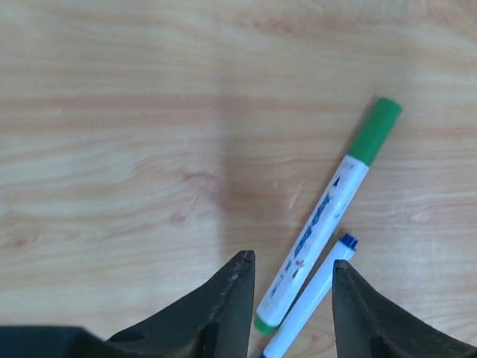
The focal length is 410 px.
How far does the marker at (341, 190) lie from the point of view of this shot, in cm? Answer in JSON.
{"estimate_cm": 18}

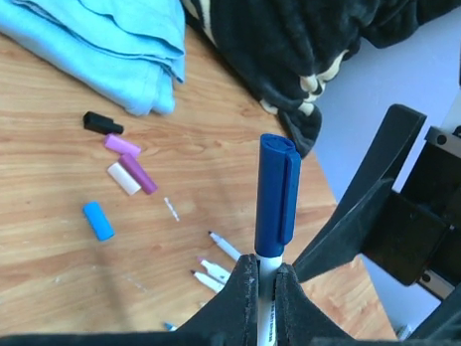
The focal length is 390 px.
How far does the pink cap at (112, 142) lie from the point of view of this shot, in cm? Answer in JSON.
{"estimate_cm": 34}

